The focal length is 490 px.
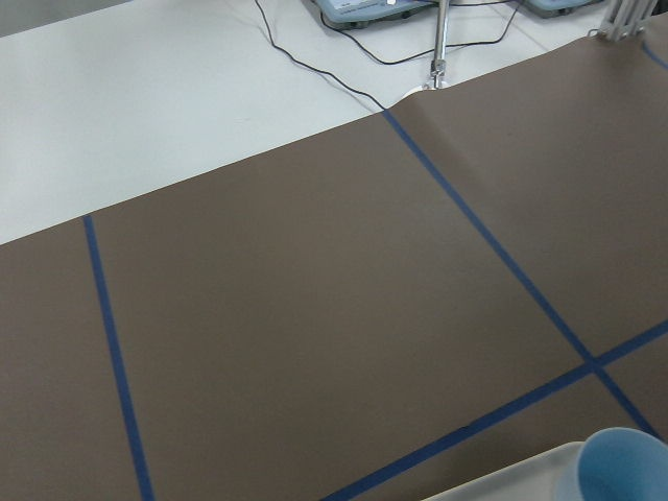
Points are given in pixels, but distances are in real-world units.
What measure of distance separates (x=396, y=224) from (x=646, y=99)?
1.303 ft

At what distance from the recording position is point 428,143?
0.61 meters

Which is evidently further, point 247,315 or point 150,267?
point 150,267

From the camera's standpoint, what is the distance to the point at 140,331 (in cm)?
48.6

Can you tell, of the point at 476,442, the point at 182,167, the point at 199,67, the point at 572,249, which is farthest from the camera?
the point at 199,67

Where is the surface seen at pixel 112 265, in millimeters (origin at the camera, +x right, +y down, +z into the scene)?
(-244, 14, 532)

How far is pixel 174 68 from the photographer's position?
90.7cm

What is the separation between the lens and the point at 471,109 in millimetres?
646

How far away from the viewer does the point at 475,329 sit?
0.47m

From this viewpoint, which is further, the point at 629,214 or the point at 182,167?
the point at 182,167

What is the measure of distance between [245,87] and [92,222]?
0.41 metres

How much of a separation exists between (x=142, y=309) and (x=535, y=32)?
2.815ft

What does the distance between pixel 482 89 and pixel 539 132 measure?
10.5cm

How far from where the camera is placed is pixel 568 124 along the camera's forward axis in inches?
24.42

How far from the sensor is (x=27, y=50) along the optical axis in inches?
38.06

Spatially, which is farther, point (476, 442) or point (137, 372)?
point (137, 372)

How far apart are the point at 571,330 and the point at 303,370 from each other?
258 millimetres

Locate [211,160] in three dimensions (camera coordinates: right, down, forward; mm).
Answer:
(-194, -147, 765)

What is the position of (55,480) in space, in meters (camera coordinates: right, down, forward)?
(-0.236, 0.193, 0.409)

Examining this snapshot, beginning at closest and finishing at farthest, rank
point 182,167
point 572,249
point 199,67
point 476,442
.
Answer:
point 476,442 → point 572,249 → point 182,167 → point 199,67

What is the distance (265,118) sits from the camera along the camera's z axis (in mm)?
817

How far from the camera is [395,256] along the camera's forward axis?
521mm

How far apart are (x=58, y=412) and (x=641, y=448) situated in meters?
0.48
